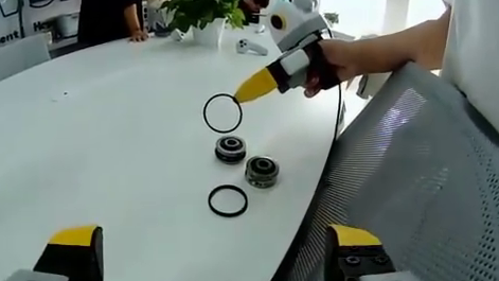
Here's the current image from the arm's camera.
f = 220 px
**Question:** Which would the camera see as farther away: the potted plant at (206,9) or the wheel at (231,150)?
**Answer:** The potted plant is farther.

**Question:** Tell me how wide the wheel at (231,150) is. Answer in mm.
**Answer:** I'd put it at 41 millimeters.

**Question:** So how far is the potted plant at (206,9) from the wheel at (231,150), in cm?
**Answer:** ~72.2 centimeters

